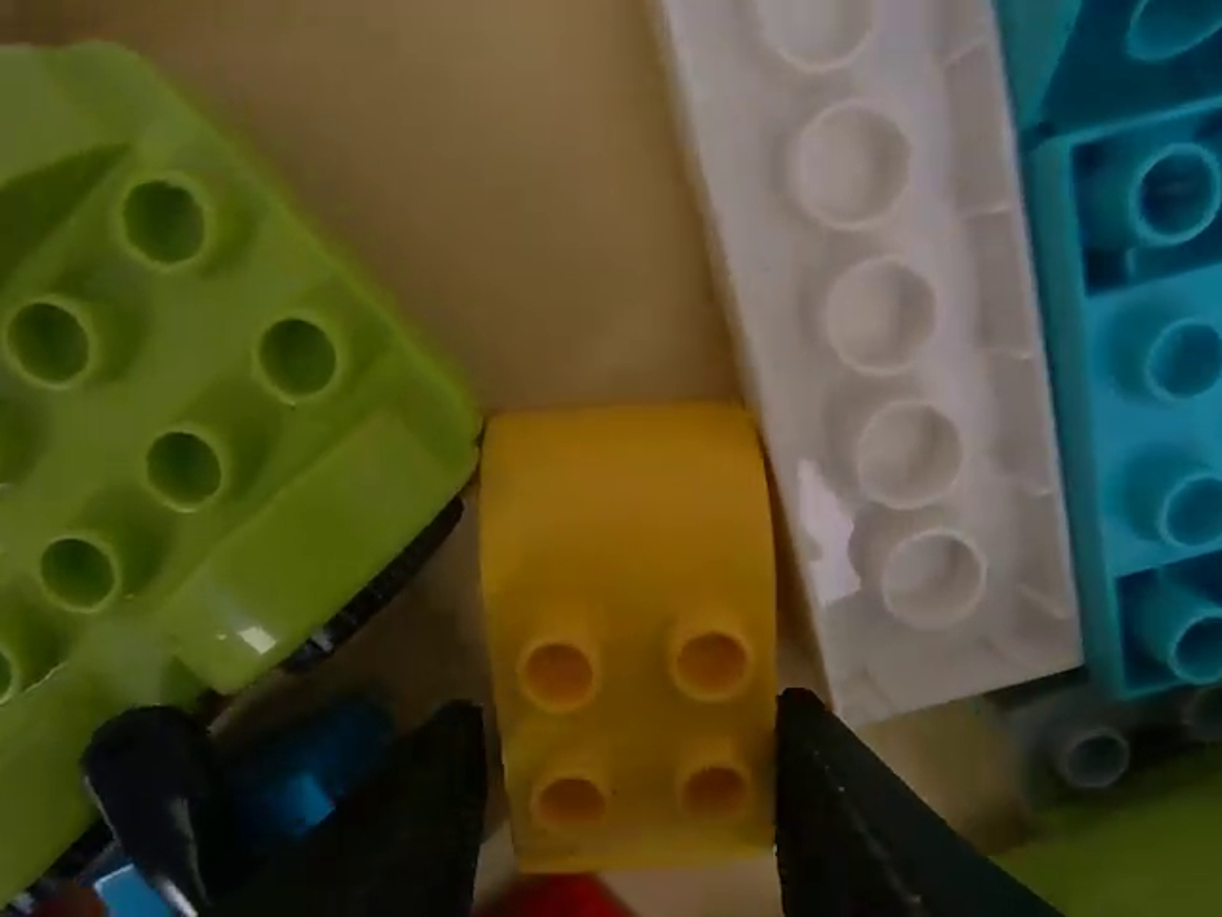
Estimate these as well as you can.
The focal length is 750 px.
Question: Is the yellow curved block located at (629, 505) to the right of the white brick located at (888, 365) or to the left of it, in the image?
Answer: left

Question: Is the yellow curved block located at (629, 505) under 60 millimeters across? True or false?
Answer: true

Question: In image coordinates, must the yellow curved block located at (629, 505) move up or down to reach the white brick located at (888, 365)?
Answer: up

